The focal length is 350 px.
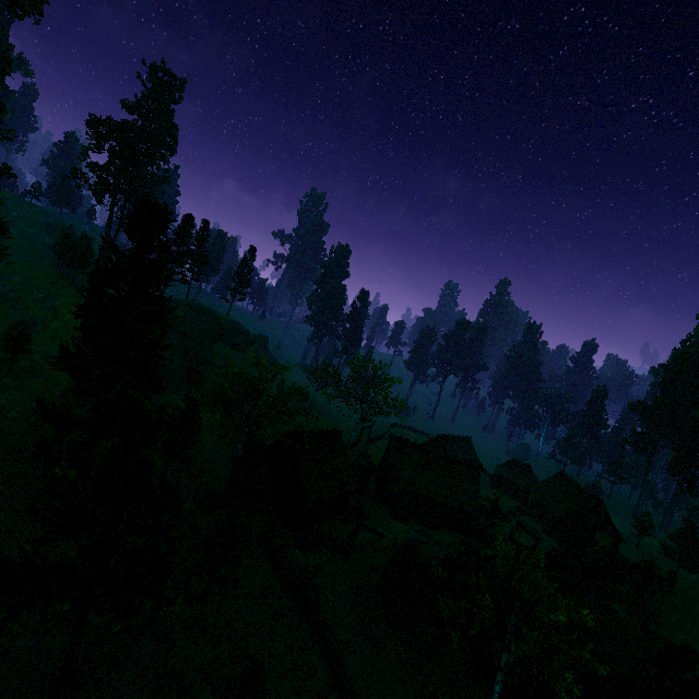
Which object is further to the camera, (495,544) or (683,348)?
(683,348)

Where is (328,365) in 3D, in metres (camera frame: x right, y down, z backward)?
(-4.62, 3.43, -75.75)

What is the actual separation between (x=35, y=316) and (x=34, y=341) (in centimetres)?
484

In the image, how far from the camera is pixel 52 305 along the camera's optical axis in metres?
51.2

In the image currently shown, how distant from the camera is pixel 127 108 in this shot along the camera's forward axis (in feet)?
223

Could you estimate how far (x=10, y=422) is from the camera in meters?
33.6

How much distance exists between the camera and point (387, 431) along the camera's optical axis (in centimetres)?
7669

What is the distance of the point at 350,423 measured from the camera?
76500mm

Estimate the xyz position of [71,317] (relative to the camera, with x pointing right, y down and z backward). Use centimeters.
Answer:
(-4051, -470, -5094)

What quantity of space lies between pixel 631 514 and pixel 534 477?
24990 mm

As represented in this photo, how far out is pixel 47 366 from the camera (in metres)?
42.0

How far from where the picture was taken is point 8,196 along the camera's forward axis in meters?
78.7

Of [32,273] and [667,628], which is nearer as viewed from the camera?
[667,628]

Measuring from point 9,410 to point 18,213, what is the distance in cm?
6953

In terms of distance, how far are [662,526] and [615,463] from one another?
13932 millimetres

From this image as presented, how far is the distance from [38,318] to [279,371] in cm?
4170

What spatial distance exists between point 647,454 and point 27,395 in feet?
337

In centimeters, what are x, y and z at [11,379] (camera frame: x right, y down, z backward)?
(-3660, 325, -3784)

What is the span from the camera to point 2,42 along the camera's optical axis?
7481cm

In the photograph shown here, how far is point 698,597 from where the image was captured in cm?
4409

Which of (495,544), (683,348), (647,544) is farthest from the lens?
(683,348)

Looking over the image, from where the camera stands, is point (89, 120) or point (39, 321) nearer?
point (39, 321)

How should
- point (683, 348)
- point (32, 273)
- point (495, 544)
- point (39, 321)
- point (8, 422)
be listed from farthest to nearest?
1. point (683, 348)
2. point (32, 273)
3. point (39, 321)
4. point (8, 422)
5. point (495, 544)
